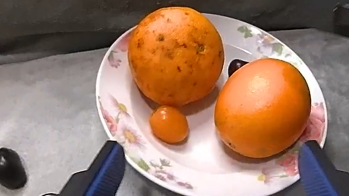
Operator: How wide is the smooth orange located at (262, 108), so I know how far to open the claw?
Robot: 2.4 inches
Operator: From this vantage point, how far off is the floral plate located at (204, 180)?
Robot: 6.3 inches
Operator: Measure the straight-line distance from the small tangerine located at (168, 124) to the smooth orange located at (262, 108).
Robot: 2.5 inches
Operator: gripper aperture needed for the small tangerine located at (168, 124)?
Robot: 1.1 inches
Operator: How wide is the speckled orange located at (175, 55), so I know how far to open the claw?
Robot: 2.7 inches
